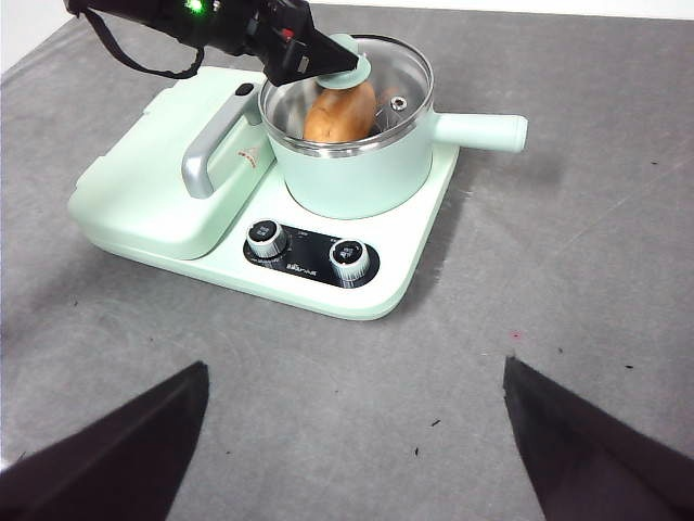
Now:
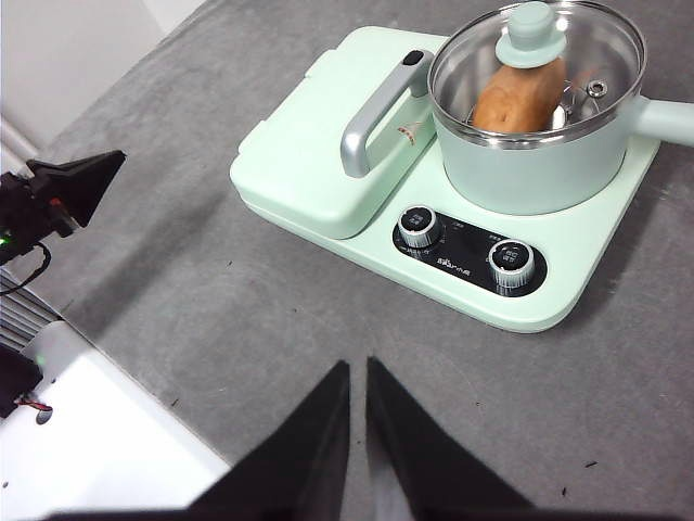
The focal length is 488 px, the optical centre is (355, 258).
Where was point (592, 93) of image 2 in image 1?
[395, 107]
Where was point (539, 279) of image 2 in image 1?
[374, 269]
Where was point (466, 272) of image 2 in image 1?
[313, 273]
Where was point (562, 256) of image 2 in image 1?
[391, 248]
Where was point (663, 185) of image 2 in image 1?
[467, 187]
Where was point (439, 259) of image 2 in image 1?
[288, 265]
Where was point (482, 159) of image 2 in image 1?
[315, 169]
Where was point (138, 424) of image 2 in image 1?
out of view
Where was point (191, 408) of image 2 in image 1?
hidden
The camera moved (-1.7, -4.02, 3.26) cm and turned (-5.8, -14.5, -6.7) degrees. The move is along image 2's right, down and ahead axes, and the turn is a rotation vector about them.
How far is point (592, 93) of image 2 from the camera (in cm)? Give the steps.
Same point in image 1: (395, 107)
Lens distortion: small
With the camera's turn undone = (395, 107) rotated by (5.8, 14.5, 6.7) degrees = (552, 54)
Parallax in x = 552 - 592 = -40 px
Pixels from centre = 552 - 355 = 197 px
Depth = (focal length * move right - pixels from centre * move ahead) / parallax = (488 * (-1.7) - 197 * 3.26) / (-40) = (-829.6 - 642.22) / (-40) = -1471.82 / (-40) = 36.8 cm
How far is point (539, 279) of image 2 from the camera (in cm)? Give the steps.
Same point in image 1: (374, 269)
Lens distortion: small
With the camera's turn undone = (374, 269) rotated by (5.8, 14.5, 6.7) degrees = (503, 228)
Parallax in y = 228 - 279 = -51 px
Pixels from centre = 228 - 258 = -30 px
Depth = (focal length * move down - pixels from centre * move ahead) / parallax = (488 * (-4.02) - (-30) * 3.26) / (-51) = (-1961.76 - (-97.8)) / (-51) = -1863.96 / (-51) = 36.5 cm
